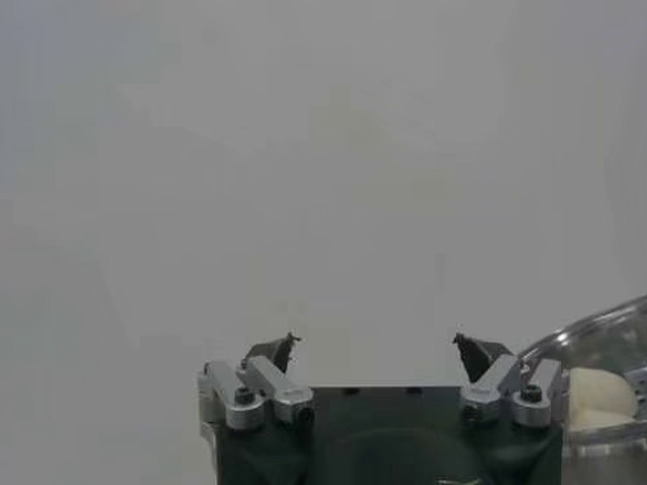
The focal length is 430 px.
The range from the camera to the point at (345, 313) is 27.4 in.
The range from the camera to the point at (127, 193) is 28.3 in.
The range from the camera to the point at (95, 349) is 27.6 in.
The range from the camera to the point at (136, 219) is 28.2 in.
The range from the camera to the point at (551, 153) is 28.4 in.
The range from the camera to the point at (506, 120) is 28.8 in.
